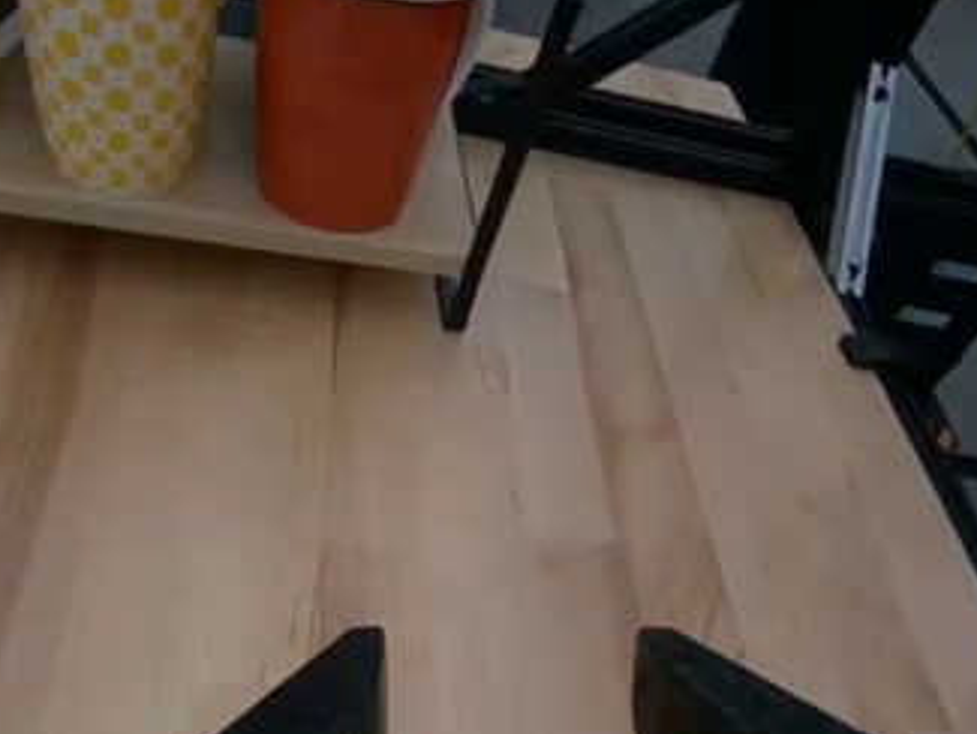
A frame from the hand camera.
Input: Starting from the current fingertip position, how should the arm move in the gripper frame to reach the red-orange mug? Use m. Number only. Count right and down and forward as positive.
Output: (-0.046, -0.084, 0.355)
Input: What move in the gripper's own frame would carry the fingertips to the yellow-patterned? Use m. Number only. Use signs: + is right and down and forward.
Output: (-0.145, -0.091, 0.348)
